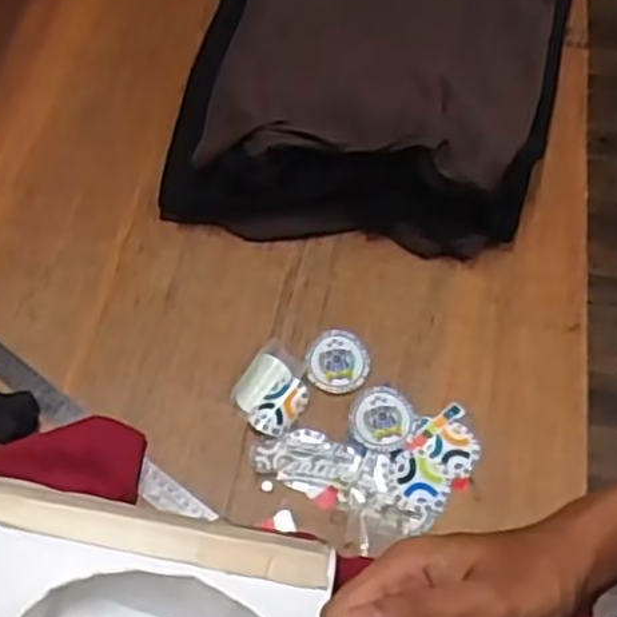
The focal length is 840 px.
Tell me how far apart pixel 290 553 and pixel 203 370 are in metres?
0.279

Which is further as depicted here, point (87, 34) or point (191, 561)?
point (87, 34)

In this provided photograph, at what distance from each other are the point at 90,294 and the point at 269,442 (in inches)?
9.94

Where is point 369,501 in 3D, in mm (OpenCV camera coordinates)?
(53, 169, 738)

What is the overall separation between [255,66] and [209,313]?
0.259 metres

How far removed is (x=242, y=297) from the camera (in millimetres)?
841

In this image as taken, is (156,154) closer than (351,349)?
No

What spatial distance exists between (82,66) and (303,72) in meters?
0.332

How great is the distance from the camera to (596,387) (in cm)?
164.0

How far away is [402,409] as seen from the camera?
78.2 cm

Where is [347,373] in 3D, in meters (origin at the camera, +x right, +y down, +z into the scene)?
(0.036, 0.061, 0.795)

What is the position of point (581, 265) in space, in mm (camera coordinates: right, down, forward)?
(280, -44, 875)

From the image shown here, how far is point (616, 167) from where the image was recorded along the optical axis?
189.4cm

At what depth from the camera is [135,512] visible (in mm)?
577

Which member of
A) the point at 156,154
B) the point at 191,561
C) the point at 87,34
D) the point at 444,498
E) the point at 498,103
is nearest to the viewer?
the point at 191,561

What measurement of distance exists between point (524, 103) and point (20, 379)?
56.8 cm

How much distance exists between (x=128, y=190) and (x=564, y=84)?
1.670 feet

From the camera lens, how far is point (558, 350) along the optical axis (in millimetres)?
812

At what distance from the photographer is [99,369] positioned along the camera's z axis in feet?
2.675

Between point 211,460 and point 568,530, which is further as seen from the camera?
point 211,460

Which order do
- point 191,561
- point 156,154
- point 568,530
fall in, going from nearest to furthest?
point 568,530, point 191,561, point 156,154

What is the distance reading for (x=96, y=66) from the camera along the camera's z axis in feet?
3.337

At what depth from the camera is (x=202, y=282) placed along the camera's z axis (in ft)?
2.784
